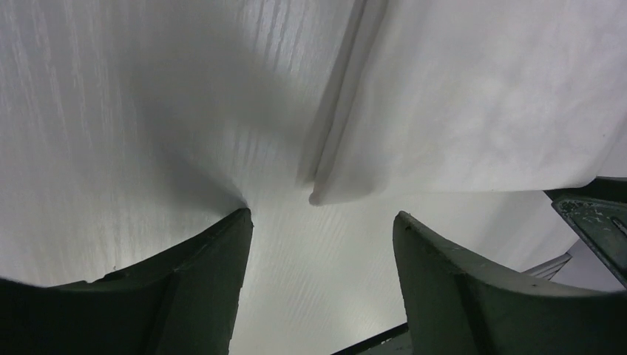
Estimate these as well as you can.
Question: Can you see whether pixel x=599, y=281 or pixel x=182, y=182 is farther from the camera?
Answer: Pixel x=599, y=281.

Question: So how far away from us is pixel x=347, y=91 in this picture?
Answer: About 134 millimeters.

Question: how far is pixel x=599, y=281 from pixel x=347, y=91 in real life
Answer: About 794 millimeters.

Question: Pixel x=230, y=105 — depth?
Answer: About 114 millimeters.

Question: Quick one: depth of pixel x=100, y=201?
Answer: About 112 millimeters.

